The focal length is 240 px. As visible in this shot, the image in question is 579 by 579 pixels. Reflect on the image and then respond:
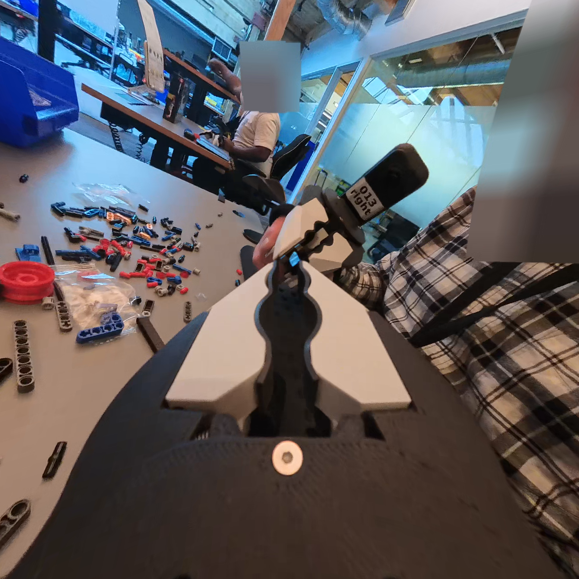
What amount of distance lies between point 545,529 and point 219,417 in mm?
289

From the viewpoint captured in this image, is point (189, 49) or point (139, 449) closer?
point (139, 449)

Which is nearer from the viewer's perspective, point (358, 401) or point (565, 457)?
point (358, 401)

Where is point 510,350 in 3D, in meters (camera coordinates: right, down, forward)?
(0.196, 0.054, 0.216)

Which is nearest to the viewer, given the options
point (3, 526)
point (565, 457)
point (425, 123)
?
point (3, 526)

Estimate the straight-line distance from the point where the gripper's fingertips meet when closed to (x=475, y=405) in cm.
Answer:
22.6

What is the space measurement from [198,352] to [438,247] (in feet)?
1.21

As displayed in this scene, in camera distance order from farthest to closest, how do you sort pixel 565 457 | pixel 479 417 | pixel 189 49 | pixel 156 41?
pixel 189 49
pixel 156 41
pixel 479 417
pixel 565 457

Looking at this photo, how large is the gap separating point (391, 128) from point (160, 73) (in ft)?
9.99

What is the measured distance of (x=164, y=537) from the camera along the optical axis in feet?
0.13

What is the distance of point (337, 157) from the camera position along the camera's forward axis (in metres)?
4.13

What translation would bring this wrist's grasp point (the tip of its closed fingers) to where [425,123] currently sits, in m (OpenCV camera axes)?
(1.779, -2.159, 3.030)

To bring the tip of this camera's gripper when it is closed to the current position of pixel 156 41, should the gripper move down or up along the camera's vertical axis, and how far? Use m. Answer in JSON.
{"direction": "up", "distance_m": 1.642}

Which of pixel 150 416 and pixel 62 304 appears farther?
pixel 62 304

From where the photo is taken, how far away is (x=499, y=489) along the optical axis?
0.158 ft

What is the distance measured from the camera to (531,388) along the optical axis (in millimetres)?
195

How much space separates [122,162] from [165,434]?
2.101 feet

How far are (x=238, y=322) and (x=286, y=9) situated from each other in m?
4.40

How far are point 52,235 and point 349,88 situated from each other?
4.69 meters

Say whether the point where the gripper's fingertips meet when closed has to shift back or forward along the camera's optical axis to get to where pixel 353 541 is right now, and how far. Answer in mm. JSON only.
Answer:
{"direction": "back", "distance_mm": 112}

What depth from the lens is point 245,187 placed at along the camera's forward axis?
1646mm

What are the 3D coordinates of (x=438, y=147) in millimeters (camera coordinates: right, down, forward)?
(1861, -1774, 3037)

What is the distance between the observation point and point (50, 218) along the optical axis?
0.28m

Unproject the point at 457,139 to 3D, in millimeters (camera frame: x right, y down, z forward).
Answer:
(1983, -1780, 2876)

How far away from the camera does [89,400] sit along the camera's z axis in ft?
0.53

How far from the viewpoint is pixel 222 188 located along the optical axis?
5.615 feet

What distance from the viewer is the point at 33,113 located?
336 millimetres
